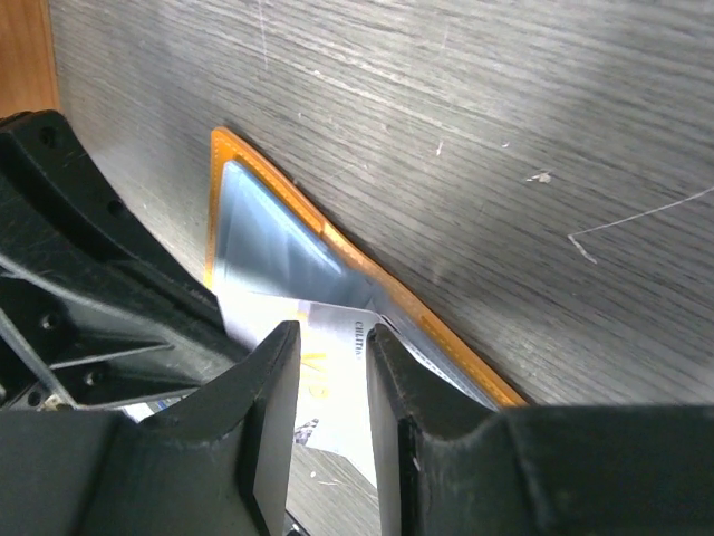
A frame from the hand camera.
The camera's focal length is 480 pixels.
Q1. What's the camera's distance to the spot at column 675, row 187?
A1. 8.9 cm

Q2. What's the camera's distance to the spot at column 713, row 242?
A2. 8.9 cm

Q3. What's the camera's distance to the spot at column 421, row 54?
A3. 11.1 cm

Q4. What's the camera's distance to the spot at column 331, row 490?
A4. 27.7 cm

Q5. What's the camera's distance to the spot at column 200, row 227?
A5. 23.4 cm

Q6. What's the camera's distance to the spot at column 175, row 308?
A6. 16.5 cm

